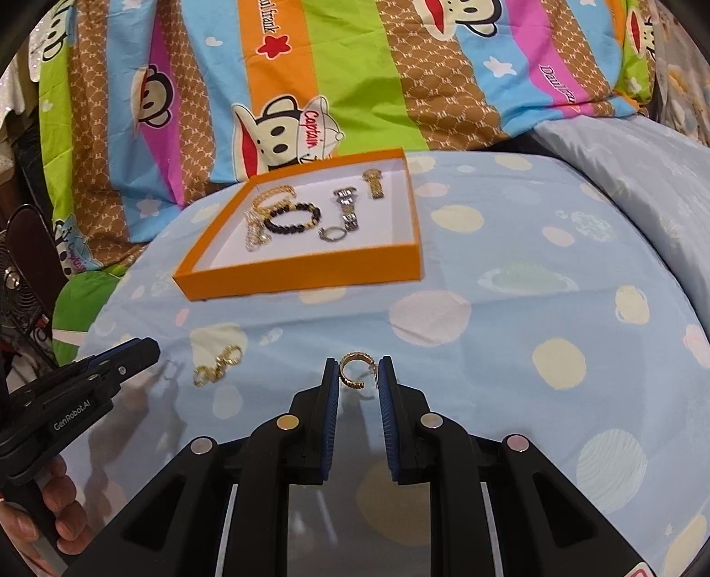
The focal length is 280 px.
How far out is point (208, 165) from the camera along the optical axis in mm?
495

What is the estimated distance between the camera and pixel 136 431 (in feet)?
0.49

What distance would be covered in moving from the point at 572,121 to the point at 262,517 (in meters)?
0.59

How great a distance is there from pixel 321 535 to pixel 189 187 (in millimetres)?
648

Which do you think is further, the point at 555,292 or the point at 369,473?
the point at 555,292

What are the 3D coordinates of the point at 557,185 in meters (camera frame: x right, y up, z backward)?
(0.233, 0.121, -0.251)

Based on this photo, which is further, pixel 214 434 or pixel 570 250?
pixel 570 250

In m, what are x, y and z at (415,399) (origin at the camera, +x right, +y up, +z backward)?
(0.020, -0.037, -0.089)

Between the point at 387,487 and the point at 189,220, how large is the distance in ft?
1.48

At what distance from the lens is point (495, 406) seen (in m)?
0.12

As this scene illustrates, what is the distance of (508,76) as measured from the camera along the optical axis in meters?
0.36

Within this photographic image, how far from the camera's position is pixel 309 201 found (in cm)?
31.9

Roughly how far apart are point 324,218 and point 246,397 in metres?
0.19

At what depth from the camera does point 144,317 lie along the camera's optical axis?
0.24 meters

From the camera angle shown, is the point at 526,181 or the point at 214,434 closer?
the point at 214,434

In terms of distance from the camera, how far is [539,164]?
0.30m

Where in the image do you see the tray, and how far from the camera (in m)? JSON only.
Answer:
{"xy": [306, 272], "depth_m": 0.197}

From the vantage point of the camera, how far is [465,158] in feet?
1.09
